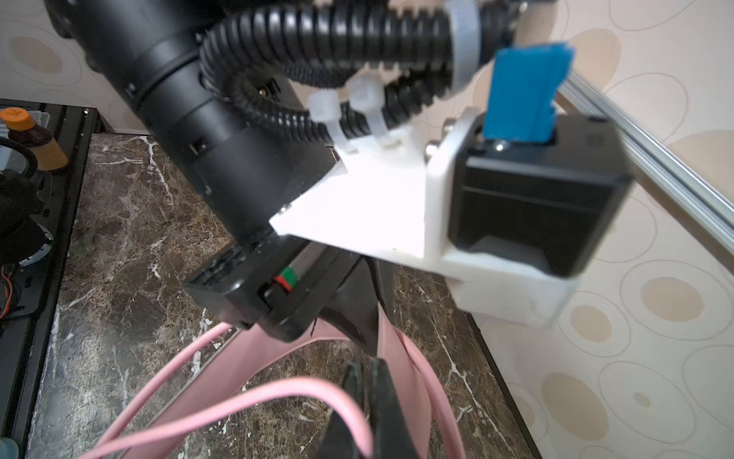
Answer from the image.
Tell me: the spot at column 588, row 58 or the spot at column 239, row 129, which is nearer the camera? Use a full sentence. Between the spot at column 588, row 58 and the spot at column 239, row 129, the one that comes first in depth is the spot at column 239, row 129.
Tell me: the spot at column 373, row 392 or the spot at column 449, row 319, which is nearer the camera? Use a full sentence. Between the spot at column 373, row 392 and the spot at column 449, row 319, the one that comes first in depth is the spot at column 373, row 392.
Tell me: the spot at column 604, row 287 or the spot at column 273, row 306, which is nearer the camera? Use a full sentence. Between the spot at column 604, row 287 and the spot at column 273, row 306, the one that comes first in depth is the spot at column 273, row 306.
Tell me how far into the scene the spot at column 386, row 198 sits, measured from the camera. Use a full sentence. In camera coordinates, the spot at column 386, row 198 has a depth of 8.4 cm.
Any idea how far the spot at column 239, row 129 is from the spot at column 449, row 319? Use a full sentence. The spot at column 239, row 129 and the spot at column 449, row 319 sit about 60.1 cm from each other.
